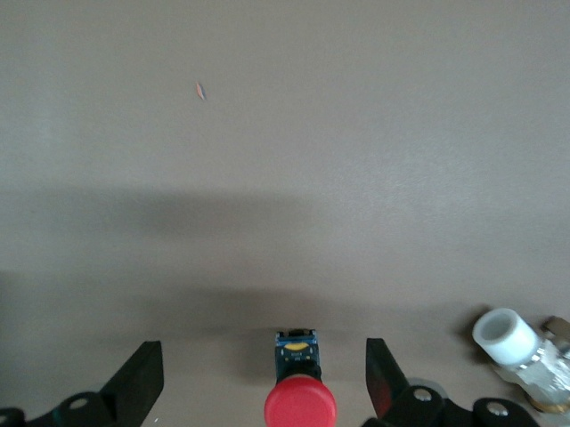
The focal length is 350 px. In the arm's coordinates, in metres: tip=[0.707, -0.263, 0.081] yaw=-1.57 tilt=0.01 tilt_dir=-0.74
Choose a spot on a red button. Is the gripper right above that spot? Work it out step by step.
Red button: at (301, 406)
Spot straight below the gripper: (273, 291)
Error right in the picture ~ 0.016 m
Error up in the picture ~ -0.042 m
Picture right, in the arm's axes = (cos(yaw), sin(yaw)) = (cos(-1.57), sin(-1.57)) = (0.001, -1.000)
Picture up, in the arm's axes = (-sin(yaw), cos(yaw)) = (1.000, 0.001)
Move = error right * picture right + error up * picture up = 0.016 * (0.001, -1.000) + (-0.042) * (1.000, 0.001) = (-0.042, -0.016) m
Target = tip + move = (0.707, -0.263) + (-0.042, -0.016) = (0.665, -0.279) m
Length of the move = sqrt((-0.042)**2 + (-0.016)**2) = 0.045 m
Lined up (within 0.02 m)? 0.045 >= 0.02, so no
